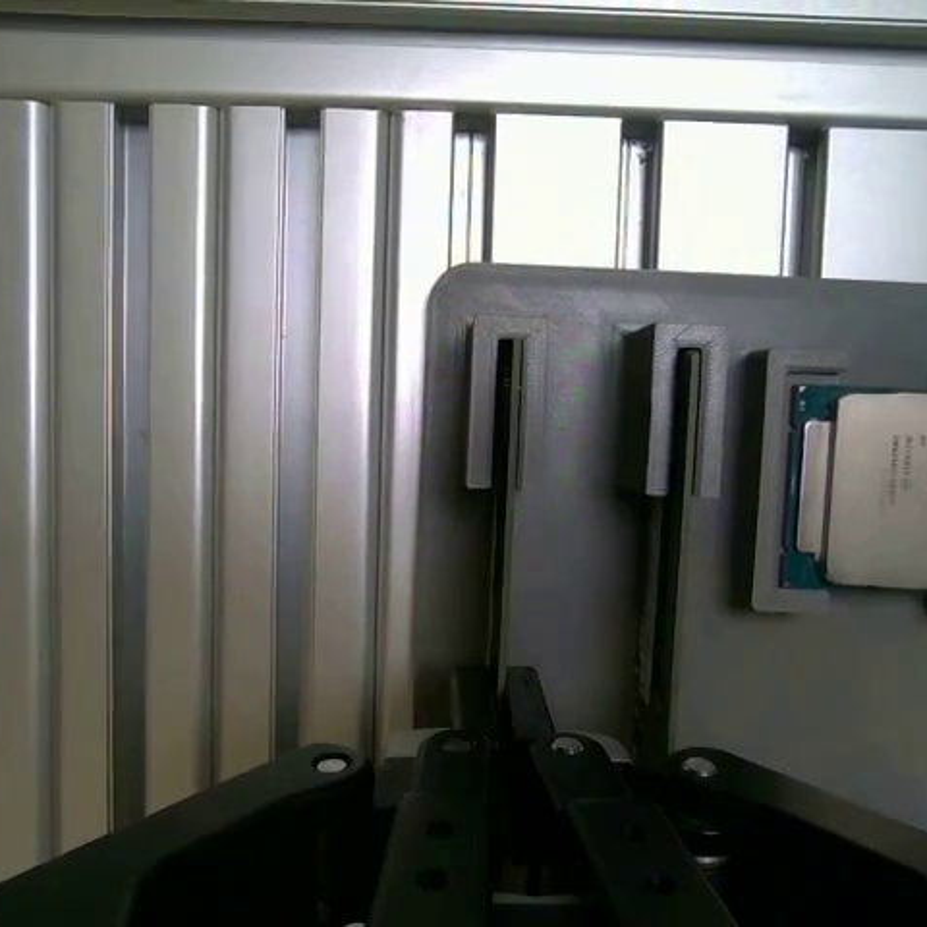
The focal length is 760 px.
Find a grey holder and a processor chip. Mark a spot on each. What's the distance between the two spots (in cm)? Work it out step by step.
Grey holder: pixel (589, 319), depth ≈ 17.3 cm
Processor chip: pixel (908, 489), depth ≈ 16.1 cm
Difference across the image ≈ 7.6 cm
Depth difference = 17.3 − 16.1 = 1.2 cm
Straight-line distance = √(difference across the image² + depth difference²) = √(7.6² + 1.2²) = 7.7 cm
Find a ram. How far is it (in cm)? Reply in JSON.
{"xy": [503, 561], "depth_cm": 16.1}
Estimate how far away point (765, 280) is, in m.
0.173
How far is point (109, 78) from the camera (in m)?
0.177
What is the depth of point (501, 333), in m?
0.156
